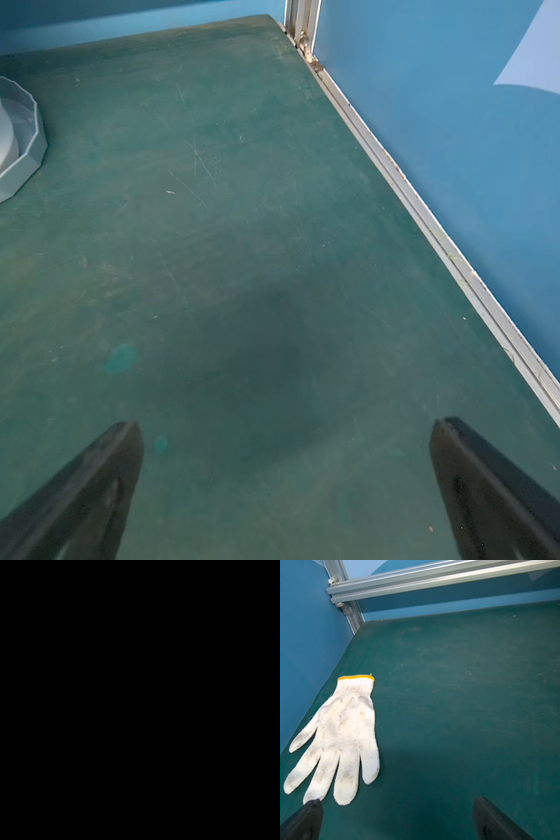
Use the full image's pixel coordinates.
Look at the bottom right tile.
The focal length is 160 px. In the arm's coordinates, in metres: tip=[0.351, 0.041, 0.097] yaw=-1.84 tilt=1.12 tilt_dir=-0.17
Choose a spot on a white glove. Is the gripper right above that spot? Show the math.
White glove: pixel (342, 734)
Where the gripper would land: (416, 813)
Offset right in the picture ≈ -0.102 m
Offset up in the picture ≈ 0.094 m
Picture right, in the arm's axes = (cos(yaw), sin(yaw)) = (cos(-1.84), sin(-1.84)) = (-0.266, -0.964)
Picture up, in the arm's axes = (-sin(yaw), cos(yaw)) = (0.964, -0.266)
Move = offset right · picture right + offset up · picture up = -0.102 · (-0.266, -0.964) + 0.094 · (0.964, -0.266) = (0.118, 0.073) m
Goal = tip + move = (0.351, 0.041) + (0.118, 0.073) = (0.469, 0.114) m
Distance to move = √(0.118² + 0.073²) = 0.139 m
Lined up (within 0.02 m)? 0.139 ≥ 0.02, so no
